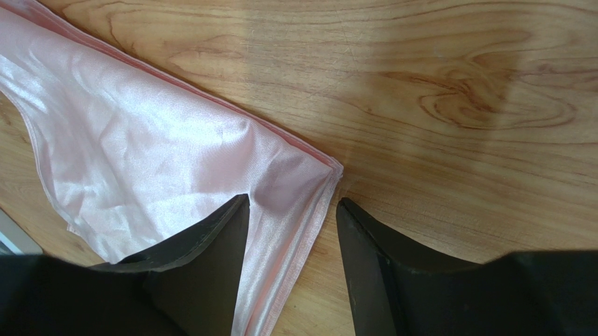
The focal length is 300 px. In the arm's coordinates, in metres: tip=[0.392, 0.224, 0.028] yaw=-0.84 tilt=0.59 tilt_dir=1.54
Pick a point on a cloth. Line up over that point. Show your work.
Cloth: pixel (150, 150)
Spot straight below the gripper: (299, 195)
Error right in the image: about -0.106 m
Error up in the image: about 0.005 m
Image right, in the arm's axes = (cos(yaw), sin(yaw)) = (cos(-0.84), sin(-0.84)) = (0.667, -0.745)
Image up, in the arm's axes = (-sin(yaw), cos(yaw)) = (0.745, 0.667)
Move = error right * image right + error up * image up = -0.106 * (0.667, -0.745) + 0.005 * (0.745, 0.667) = (-0.067, 0.082) m
Target = tip + move = (0.392, 0.224) + (-0.067, 0.082) = (0.325, 0.306) m
Length of the move = sqrt((-0.067)^2 + 0.082^2) = 0.106 m
Lined up to begin with (within 0.02 m)? 0.106 >= 0.02, so no
